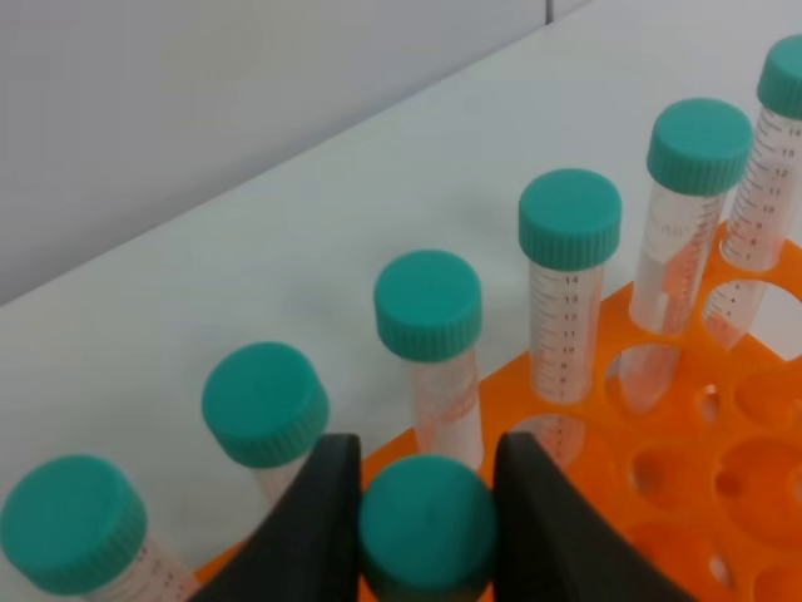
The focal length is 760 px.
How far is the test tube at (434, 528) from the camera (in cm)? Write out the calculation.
Real span: about 1.8 cm
Opposite edges: (360, 528), (495, 528)
Span in the image = 495 - 360 = 135 px
Depth = focal length * real span / span in the image = 760 * 1.8 / 135 = 10.1 cm
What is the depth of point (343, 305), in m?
0.337
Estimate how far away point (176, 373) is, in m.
0.321
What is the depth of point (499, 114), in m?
0.434
